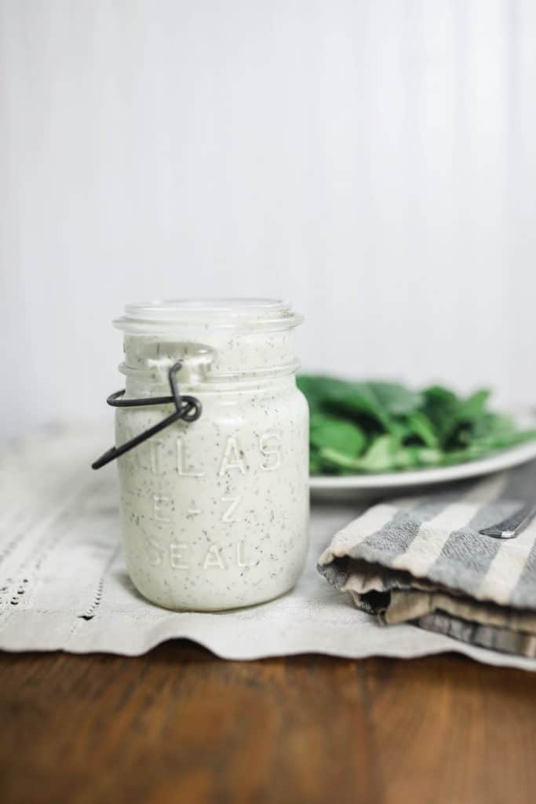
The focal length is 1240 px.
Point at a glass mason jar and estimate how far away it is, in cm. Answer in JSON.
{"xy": [215, 458], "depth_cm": 51.2}
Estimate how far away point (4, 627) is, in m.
0.518
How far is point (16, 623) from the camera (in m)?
0.523
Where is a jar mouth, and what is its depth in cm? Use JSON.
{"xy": [206, 315], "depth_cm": 52.2}
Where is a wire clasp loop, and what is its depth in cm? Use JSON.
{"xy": [180, 413], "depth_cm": 50.0}
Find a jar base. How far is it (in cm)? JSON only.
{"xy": [215, 608], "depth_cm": 52.8}
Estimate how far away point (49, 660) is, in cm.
50.2
